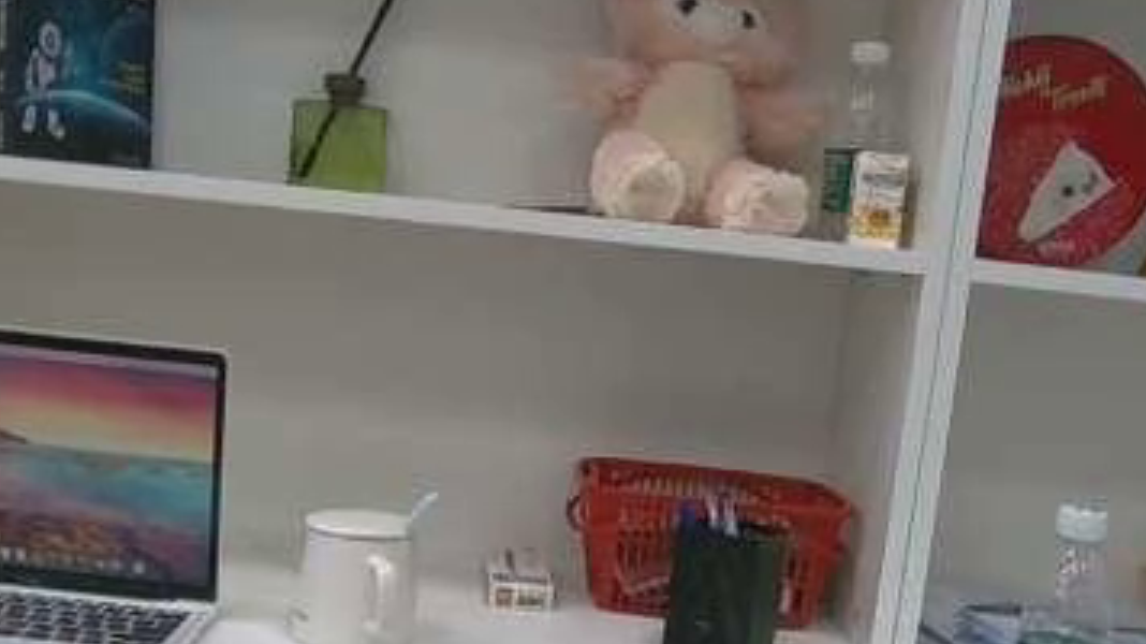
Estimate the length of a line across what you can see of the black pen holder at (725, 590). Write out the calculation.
Physical size ≈ 9.1 cm
Edges: (670, 585), (779, 596)
Size in pixels = √((779 − 670)² + (596 − 585)²) = 110 px
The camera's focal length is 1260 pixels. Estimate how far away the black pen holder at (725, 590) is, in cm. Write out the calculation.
Distance = focal length × physical size / size in pixels = 1260 × 9.1 / 110 = 104.2 cm
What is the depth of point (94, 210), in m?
1.18
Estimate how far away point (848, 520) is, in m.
1.17
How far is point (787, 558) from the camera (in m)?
1.04
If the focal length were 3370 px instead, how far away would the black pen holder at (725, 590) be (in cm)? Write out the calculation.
Distance = focal length × physical size / size in pixels = 3370 × 9.1 / 110 = 278.8 cm
